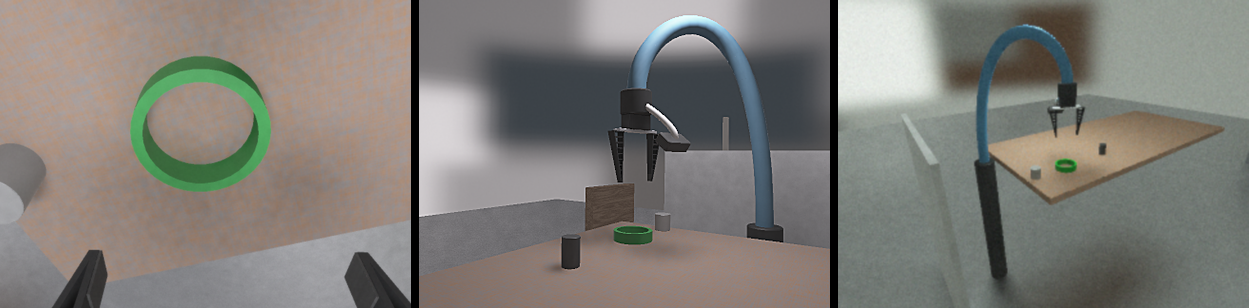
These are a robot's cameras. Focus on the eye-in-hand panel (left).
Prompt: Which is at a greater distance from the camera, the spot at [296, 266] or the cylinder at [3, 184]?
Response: spot at [296, 266]

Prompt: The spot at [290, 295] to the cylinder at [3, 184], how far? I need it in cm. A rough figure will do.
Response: 146

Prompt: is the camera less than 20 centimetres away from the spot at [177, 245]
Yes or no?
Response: No

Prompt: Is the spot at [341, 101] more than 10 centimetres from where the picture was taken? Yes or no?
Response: Yes

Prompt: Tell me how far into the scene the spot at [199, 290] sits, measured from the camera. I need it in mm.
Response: 1425

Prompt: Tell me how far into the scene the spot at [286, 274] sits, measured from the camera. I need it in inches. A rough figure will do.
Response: 54

